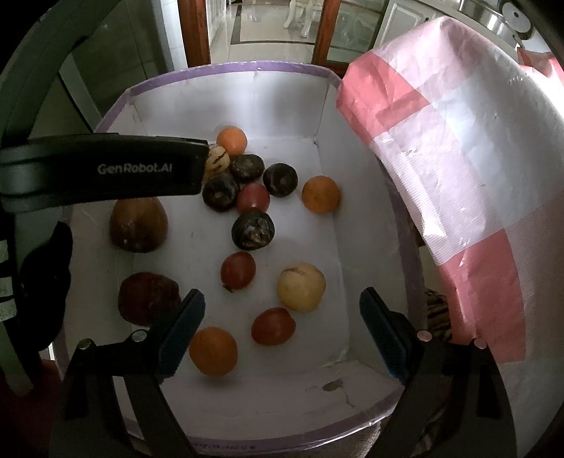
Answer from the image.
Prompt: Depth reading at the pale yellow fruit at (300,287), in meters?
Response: Roughly 0.161 m.

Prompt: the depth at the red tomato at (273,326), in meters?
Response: Roughly 0.156 m.

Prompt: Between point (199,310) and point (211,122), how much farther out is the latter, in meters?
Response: Roughly 0.127 m.

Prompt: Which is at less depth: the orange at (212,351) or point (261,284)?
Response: The orange at (212,351).

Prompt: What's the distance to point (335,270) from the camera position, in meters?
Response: Roughly 0.197 m.

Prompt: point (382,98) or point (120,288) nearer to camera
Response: Point (382,98).

